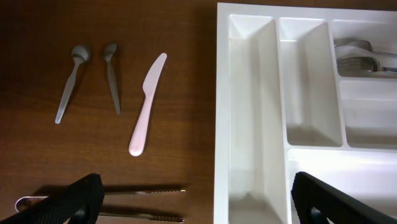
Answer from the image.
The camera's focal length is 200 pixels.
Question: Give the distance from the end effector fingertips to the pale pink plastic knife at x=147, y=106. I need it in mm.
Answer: 240

